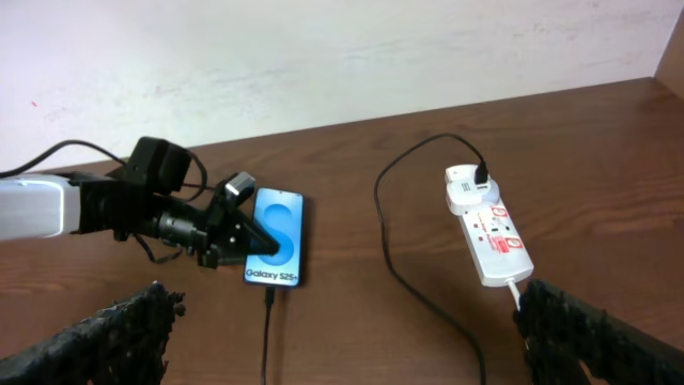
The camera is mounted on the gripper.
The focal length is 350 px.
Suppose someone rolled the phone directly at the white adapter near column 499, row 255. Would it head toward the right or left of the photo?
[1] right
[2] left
1
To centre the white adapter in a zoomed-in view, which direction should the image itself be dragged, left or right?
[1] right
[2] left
2
